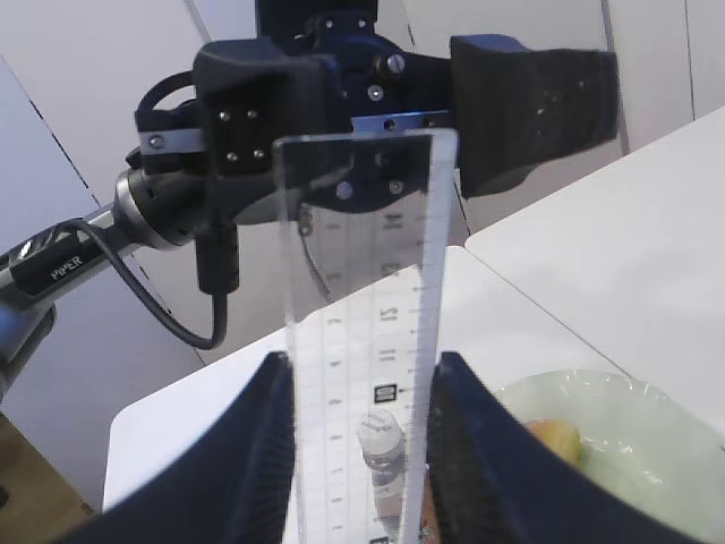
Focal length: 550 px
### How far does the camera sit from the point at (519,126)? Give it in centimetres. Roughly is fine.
18cm

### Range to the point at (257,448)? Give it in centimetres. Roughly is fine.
8cm

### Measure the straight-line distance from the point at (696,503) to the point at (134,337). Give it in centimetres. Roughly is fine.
122cm

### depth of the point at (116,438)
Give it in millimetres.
834mm

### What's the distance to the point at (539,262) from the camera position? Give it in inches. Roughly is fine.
32in

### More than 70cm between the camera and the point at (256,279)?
Yes

